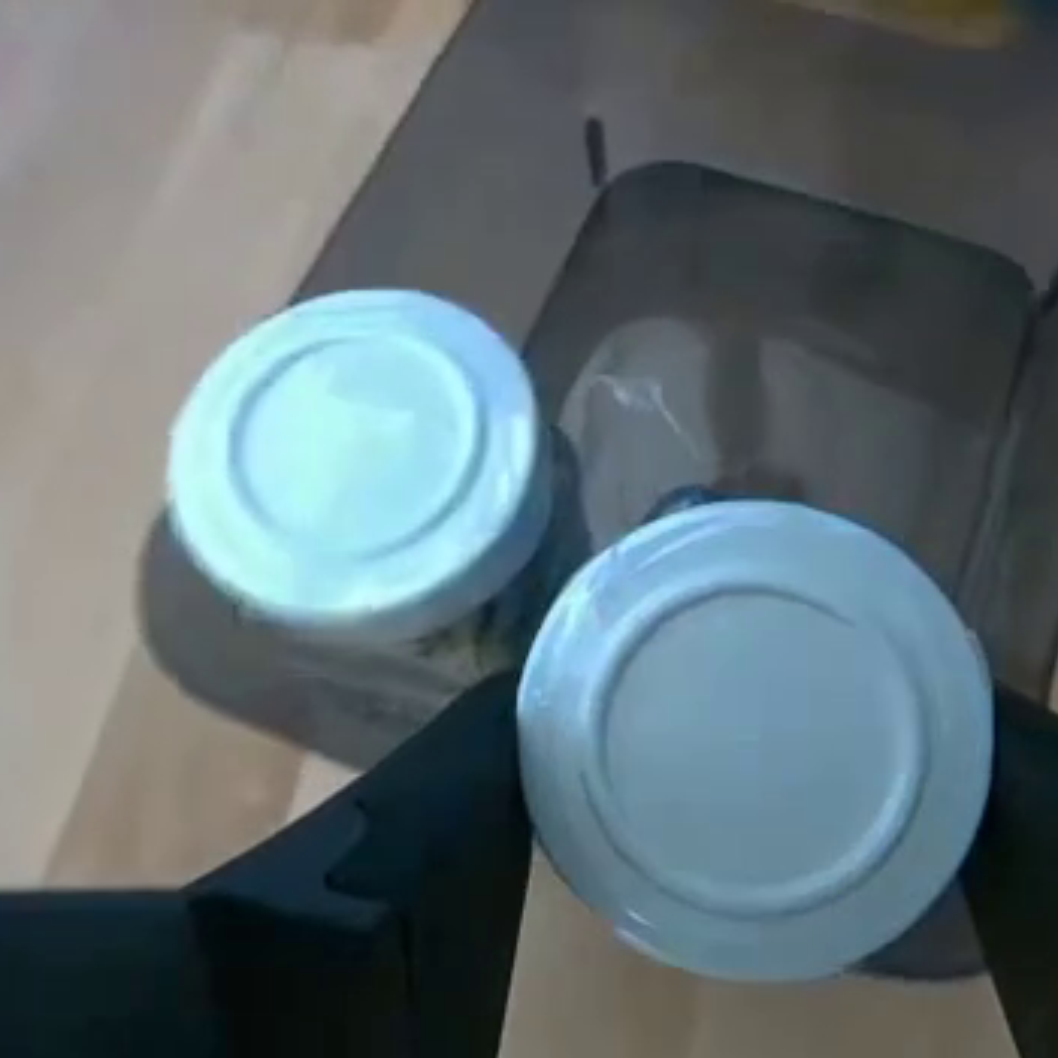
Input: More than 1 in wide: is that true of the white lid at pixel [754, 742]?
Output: Yes
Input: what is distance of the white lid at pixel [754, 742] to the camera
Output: 0.089 m
